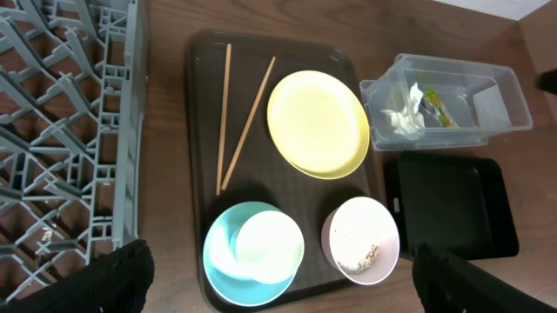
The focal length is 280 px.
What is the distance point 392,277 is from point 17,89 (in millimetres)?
553

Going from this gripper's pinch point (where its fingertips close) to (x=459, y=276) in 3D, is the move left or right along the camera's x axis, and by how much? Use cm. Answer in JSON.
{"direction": "right", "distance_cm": 4.6}

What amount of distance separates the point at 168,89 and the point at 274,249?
0.875 feet

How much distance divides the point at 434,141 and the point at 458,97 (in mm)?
182

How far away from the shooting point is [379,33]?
1.969 ft

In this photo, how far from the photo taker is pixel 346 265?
412 mm

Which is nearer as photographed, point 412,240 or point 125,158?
point 125,158

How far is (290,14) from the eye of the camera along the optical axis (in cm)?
52.5

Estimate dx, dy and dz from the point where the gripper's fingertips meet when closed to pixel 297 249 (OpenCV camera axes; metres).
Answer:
(0.020, 0.076, 0.241)

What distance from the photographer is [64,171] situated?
325mm

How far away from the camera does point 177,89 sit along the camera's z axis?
40.9 cm

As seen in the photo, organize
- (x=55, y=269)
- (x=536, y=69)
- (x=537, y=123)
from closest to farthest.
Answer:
(x=55, y=269) → (x=537, y=123) → (x=536, y=69)

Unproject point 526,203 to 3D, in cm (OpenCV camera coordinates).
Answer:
(55.5, 10.6, 63.0)

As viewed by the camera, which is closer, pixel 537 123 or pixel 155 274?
pixel 155 274

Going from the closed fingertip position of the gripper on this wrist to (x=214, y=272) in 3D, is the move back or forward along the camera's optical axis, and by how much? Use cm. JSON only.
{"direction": "forward", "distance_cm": 24.4}

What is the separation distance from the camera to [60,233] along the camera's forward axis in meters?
0.306

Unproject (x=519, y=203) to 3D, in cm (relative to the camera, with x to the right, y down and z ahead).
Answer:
(53.1, 10.3, 62.2)

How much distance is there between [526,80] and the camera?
0.772m

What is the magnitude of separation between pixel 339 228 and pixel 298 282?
0.099m

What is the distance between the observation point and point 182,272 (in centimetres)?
35.1

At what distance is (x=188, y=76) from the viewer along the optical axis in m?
0.417

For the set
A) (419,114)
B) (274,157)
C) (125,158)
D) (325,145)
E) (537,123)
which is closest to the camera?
(125,158)

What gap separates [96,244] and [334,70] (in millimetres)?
453

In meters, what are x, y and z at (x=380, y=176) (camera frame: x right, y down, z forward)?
(0.177, 0.035, 0.500)

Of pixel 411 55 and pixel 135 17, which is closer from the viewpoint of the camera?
pixel 135 17

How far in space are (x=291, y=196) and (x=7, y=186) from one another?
33.6cm

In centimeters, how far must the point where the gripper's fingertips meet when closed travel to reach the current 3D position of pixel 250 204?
26.1
